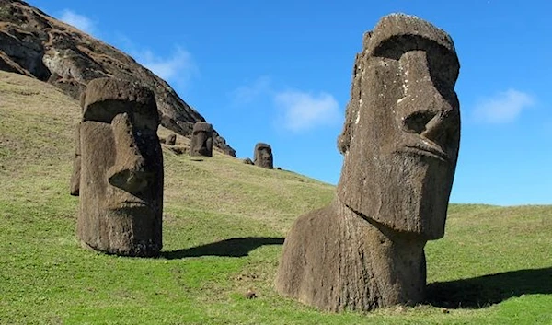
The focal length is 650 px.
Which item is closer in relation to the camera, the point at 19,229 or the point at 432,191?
the point at 432,191

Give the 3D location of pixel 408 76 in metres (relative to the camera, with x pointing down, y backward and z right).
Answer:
(-1.42, -10.78, 2.21)

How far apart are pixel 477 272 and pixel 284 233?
10.1 metres

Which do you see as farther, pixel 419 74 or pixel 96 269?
pixel 96 269

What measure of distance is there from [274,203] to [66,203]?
32.4 ft

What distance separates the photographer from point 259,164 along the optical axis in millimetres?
52156

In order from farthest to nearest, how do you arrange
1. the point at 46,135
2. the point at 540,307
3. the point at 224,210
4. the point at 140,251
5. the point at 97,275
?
the point at 46,135 > the point at 224,210 > the point at 140,251 > the point at 97,275 > the point at 540,307

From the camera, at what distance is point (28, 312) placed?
33.4ft

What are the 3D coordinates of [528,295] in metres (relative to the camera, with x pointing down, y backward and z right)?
(2.29, -11.13, 4.34)

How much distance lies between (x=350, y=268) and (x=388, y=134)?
228 centimetres

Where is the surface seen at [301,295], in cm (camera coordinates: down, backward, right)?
(231, -1130, 44)

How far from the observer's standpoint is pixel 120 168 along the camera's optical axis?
52.7ft

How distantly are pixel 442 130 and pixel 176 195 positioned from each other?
2120 cm

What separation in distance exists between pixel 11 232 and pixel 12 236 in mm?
468

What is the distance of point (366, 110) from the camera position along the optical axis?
10914 mm

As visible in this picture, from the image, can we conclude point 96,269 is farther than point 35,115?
No

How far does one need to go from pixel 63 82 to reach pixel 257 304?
58.7 meters

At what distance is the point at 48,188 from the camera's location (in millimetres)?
27047

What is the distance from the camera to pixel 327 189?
3631cm

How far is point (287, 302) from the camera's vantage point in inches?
445

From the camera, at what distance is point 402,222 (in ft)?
33.7

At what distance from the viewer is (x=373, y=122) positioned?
10750 mm

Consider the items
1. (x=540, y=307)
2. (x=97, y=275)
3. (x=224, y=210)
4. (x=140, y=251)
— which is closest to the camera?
(x=540, y=307)
